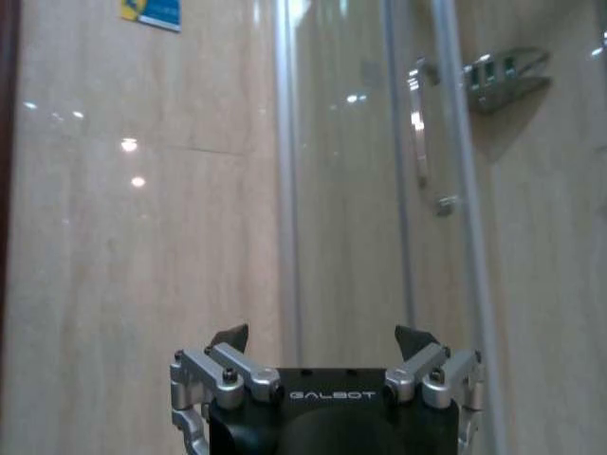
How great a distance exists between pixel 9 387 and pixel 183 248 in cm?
32.1

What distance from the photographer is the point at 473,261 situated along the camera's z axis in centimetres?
37.0

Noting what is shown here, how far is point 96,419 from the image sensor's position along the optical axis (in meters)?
0.56

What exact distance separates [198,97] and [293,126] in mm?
226

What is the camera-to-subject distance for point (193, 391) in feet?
0.48

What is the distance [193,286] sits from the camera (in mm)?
661

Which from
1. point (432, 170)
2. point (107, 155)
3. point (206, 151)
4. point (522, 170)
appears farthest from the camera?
point (522, 170)

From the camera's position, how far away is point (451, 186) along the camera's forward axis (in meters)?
0.39

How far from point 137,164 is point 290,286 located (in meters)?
0.38

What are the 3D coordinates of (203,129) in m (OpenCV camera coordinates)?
(-0.244, -0.179, 0.708)

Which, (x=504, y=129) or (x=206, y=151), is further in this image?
(x=504, y=129)

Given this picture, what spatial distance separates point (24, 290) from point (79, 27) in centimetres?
39.5

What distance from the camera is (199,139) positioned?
0.70 meters

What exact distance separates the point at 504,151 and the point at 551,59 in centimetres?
23.9

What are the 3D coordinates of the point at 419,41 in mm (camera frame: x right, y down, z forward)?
(149, -197, 424)

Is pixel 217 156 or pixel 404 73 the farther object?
pixel 217 156

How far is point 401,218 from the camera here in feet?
1.43

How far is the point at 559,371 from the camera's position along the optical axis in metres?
0.93

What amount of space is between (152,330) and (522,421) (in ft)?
3.67

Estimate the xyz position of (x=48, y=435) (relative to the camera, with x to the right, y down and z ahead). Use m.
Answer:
(-0.451, 0.260, 0.531)

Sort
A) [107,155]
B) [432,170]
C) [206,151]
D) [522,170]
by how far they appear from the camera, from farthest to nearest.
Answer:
[522,170] > [206,151] > [107,155] > [432,170]

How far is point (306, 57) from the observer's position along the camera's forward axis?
79.7cm
